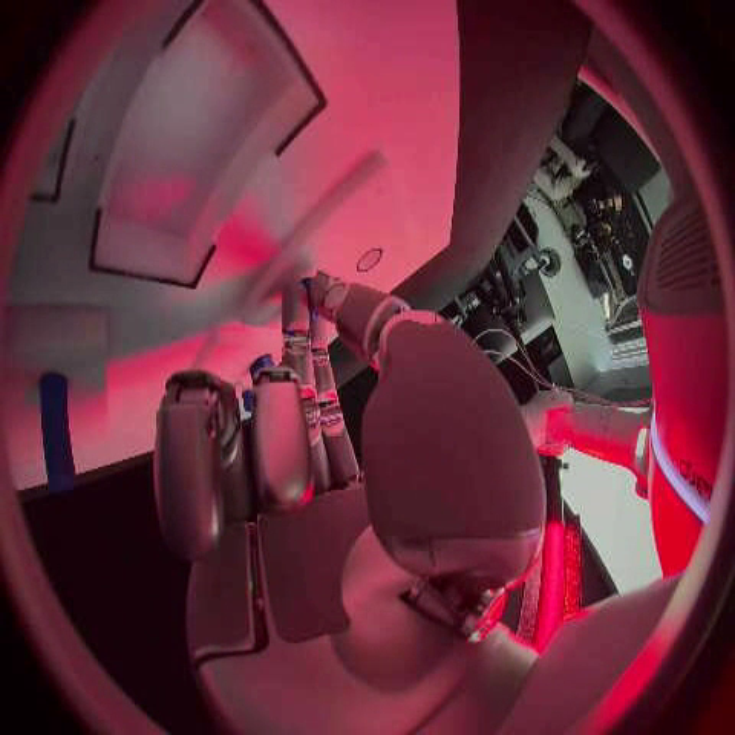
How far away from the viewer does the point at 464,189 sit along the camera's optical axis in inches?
5.30

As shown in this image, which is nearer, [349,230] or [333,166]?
[333,166]

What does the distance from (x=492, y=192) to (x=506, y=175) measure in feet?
0.069

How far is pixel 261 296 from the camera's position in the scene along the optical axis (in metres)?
0.113

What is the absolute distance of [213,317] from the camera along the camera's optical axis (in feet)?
0.330

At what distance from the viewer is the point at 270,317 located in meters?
0.136

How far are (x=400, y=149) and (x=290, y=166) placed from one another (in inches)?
2.21

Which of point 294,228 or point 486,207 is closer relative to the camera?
point 294,228

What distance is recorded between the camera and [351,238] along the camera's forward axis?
11.9 cm

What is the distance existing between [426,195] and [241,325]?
146 millimetres

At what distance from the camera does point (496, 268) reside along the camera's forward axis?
482 millimetres

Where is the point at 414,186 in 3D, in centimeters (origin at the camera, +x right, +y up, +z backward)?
(3.3, 9.1, -10.7)

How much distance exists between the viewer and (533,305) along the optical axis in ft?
3.767

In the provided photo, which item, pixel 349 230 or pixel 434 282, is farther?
pixel 434 282

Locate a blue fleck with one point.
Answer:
(261, 363)

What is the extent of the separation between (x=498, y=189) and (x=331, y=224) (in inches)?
7.55

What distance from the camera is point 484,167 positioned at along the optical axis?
11.9cm

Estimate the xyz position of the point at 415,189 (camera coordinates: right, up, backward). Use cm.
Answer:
(3.5, 9.1, -11.0)
